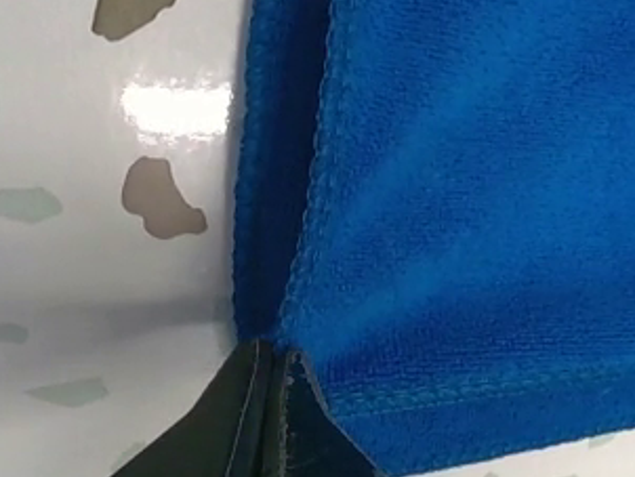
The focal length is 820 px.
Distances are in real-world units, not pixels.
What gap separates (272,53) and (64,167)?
0.139 ft

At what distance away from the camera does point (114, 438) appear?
17.1 cm

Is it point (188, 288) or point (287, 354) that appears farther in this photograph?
point (188, 288)

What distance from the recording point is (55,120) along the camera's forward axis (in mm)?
141

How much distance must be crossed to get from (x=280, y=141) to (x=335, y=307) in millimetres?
36

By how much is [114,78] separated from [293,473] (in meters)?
0.083

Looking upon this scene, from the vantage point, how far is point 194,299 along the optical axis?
165mm

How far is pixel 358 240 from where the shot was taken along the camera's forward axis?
16.3 cm

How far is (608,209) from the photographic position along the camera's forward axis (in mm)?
188

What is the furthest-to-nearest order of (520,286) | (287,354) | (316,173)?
(520,286)
(316,173)
(287,354)

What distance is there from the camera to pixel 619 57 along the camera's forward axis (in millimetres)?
172

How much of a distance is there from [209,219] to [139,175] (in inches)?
0.65

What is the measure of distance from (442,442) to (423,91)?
0.090 m

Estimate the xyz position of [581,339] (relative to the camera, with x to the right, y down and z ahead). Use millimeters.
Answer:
(64, 25, 200)

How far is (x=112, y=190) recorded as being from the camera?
0.491ft

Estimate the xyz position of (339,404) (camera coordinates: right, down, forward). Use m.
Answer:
(0.005, 0.035, 0.176)

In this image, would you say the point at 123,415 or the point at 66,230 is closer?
the point at 66,230

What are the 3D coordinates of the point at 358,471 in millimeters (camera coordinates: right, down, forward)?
(4, 25, 88)

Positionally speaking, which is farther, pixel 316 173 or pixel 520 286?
pixel 520 286

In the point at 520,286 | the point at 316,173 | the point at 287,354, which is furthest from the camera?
the point at 520,286

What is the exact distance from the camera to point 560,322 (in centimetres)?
19.7

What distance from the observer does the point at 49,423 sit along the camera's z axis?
0.164m

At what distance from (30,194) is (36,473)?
0.200 feet
